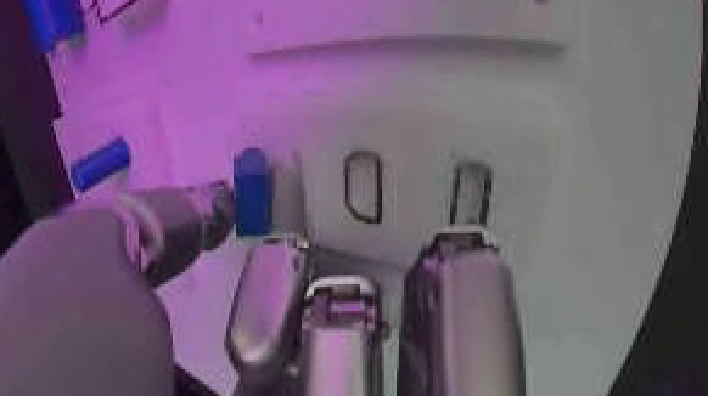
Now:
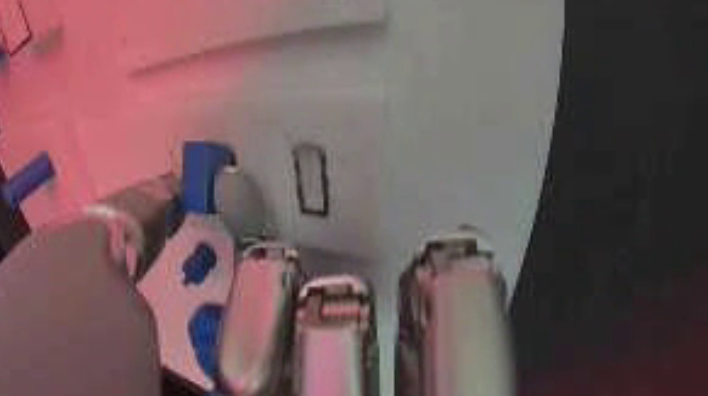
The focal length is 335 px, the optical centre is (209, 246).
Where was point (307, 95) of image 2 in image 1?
[474, 111]
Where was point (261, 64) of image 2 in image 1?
[427, 68]
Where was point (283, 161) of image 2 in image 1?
[435, 180]
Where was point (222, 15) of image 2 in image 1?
[395, 5]
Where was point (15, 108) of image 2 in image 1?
[90, 87]
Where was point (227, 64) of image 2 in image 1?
[385, 62]
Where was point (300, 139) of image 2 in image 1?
[459, 158]
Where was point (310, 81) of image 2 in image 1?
[479, 96]
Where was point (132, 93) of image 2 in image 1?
[253, 80]
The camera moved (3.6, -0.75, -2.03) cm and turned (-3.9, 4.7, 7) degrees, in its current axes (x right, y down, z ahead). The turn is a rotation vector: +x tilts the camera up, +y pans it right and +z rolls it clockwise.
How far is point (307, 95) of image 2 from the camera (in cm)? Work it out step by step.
Same point in image 1: (474, 111)
Lens distortion: too large to triangulate
Depth by eye ≈ 10.2 cm
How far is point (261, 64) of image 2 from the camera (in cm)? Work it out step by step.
Same point in image 1: (427, 68)
Lens distortion: too large to triangulate
Depth by eye ≈ 10.6 cm
